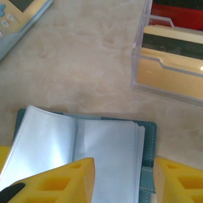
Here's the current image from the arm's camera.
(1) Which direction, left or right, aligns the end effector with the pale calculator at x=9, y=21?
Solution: Left.
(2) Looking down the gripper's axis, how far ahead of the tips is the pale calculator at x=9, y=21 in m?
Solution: Around 0.161 m.
